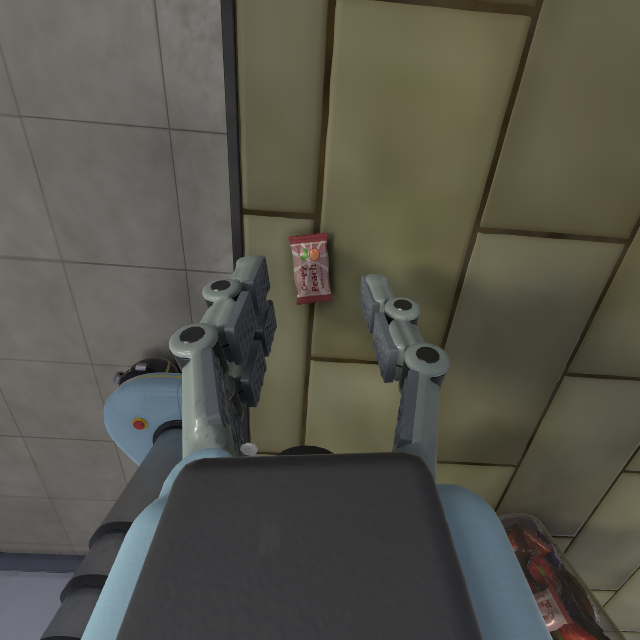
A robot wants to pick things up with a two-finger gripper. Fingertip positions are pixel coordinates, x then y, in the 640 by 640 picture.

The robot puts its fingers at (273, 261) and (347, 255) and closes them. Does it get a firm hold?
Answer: Yes

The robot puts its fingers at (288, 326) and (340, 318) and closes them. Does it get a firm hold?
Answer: No

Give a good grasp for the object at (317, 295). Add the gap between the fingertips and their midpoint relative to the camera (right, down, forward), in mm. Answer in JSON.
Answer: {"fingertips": [[277, 271], [346, 265]], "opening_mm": 44, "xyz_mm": [-5, -33, 183]}

